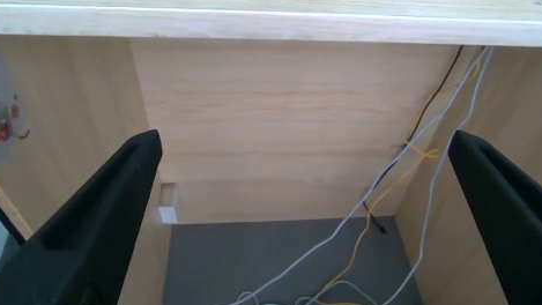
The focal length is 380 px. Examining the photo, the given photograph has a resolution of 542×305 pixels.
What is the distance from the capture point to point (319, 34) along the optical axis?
0.245 m

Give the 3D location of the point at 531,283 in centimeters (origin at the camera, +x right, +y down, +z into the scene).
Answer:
(6.3, 3.2, 8.9)

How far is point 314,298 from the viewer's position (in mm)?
1037

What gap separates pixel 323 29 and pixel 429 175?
863 mm

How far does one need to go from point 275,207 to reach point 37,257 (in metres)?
1.069

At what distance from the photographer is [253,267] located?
42.63 inches

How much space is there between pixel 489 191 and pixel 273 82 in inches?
28.19

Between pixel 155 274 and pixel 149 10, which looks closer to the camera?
pixel 149 10

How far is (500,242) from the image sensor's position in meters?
0.102

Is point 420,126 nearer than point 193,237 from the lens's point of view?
Yes

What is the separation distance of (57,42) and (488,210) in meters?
0.472

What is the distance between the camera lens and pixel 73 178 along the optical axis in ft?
1.529

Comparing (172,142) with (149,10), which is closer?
(149,10)

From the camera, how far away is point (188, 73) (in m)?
0.766

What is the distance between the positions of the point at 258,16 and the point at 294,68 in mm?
560

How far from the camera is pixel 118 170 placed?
0.360 feet

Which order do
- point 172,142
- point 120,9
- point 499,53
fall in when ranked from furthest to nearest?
point 172,142 → point 499,53 → point 120,9

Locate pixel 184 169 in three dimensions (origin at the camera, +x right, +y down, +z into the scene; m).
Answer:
(-0.223, 0.047, 0.973)

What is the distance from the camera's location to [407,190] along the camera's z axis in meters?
1.120

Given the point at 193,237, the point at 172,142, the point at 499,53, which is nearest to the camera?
the point at 499,53

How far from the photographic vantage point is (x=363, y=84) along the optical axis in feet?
2.729

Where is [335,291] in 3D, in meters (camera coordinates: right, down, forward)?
(0.182, 0.397, 1.052)

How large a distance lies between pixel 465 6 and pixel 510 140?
58.6 centimetres
